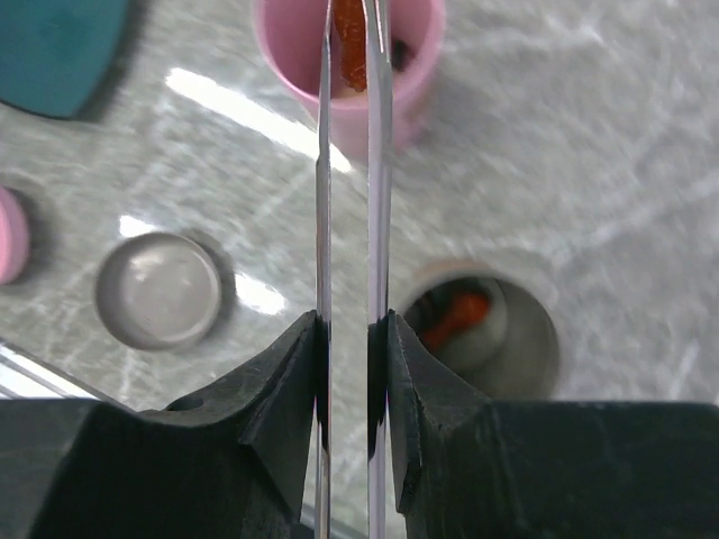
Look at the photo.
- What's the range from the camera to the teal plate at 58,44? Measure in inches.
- 16 inches
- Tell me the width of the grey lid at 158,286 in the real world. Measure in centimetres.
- 12 centimetres
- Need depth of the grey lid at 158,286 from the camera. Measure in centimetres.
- 43 centimetres
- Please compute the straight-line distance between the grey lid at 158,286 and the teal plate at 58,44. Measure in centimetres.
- 25 centimetres
